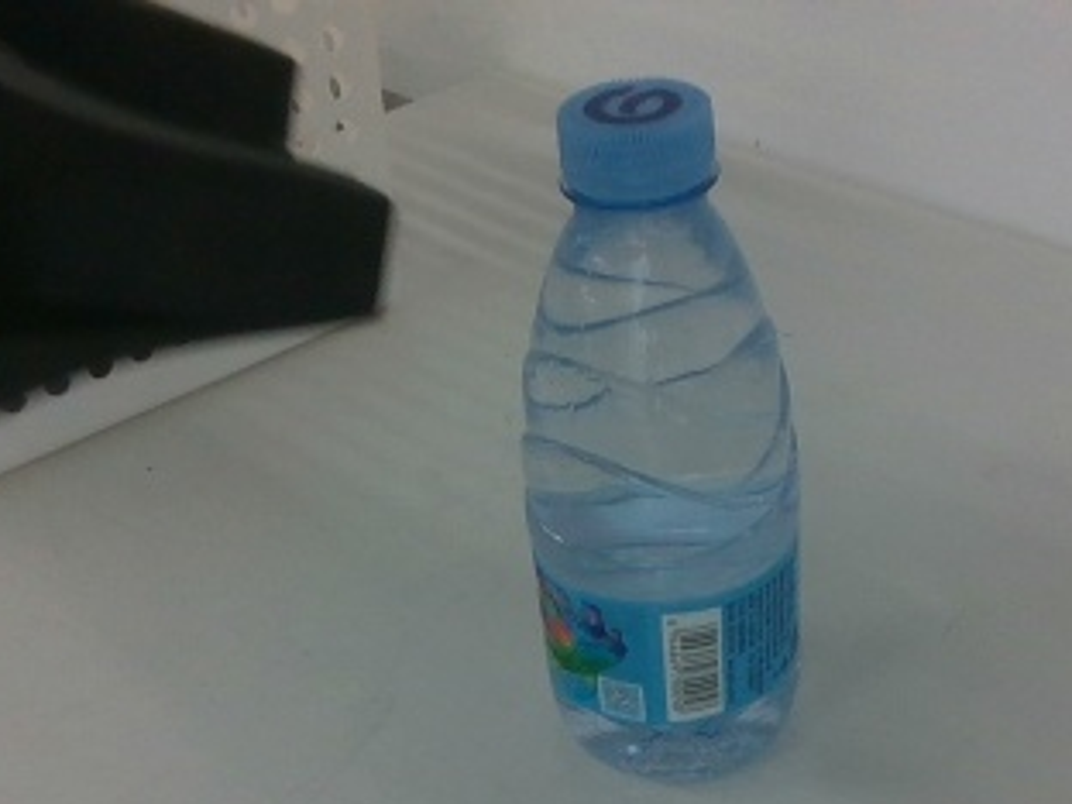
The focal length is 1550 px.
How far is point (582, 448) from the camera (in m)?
0.326
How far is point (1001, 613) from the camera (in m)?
0.448
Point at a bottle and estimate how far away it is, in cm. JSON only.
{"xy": [654, 383], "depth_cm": 31.5}
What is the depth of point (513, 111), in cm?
76.5
